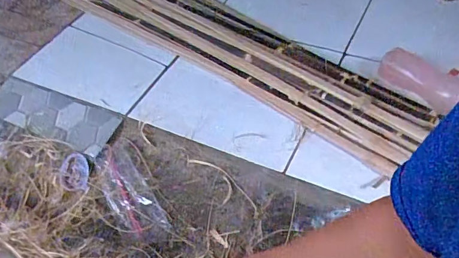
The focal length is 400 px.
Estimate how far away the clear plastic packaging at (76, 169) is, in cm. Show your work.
Edges: (74, 152), (74, 191)
Actual size: about 8.7 cm
Size in pixels = 191 - 152 = 39 px
Depth = focal length * actual size / size in pixels = 400 * 8.7 / 39 = 89.2 cm
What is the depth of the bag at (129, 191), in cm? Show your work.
Edges: (105, 148), (163, 240)
Actual size: about 23.1 cm
Size in pixels = sqrt((163 - 105)^2 + (240 - 148)^2) = 109 px
Depth = focal length * actual size / size in pixels = 400 * 23.1 / 109 = 84.8 cm
